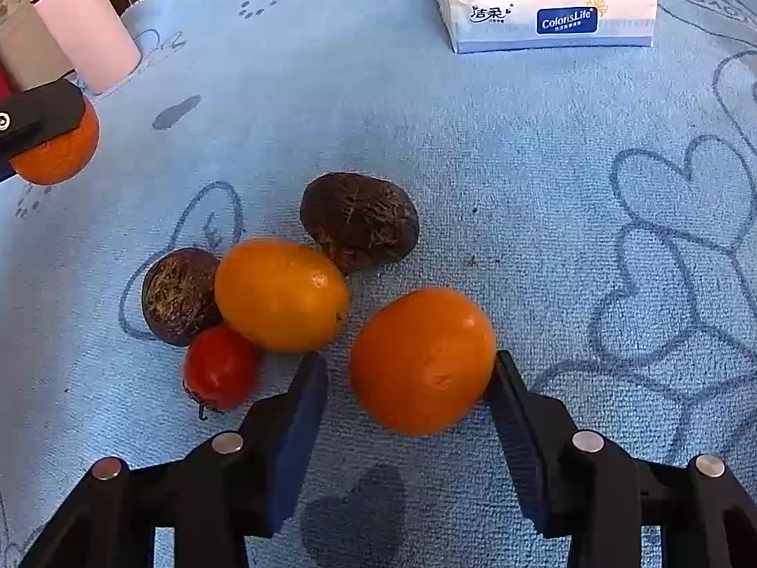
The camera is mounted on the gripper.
**With image x growing to the right, if the target is the orange fruit at x=421, y=357 and the gripper is at the red tomato at x=219, y=363, is the error (target x minus gripper x) positive or negative?**
positive

**From the viewpoint of someone standing in front of the camera but facing toward the lens, on which side, right or left, does the orange fruit at x=421, y=357 sit relative to the small fruit at x=177, y=291?**
left

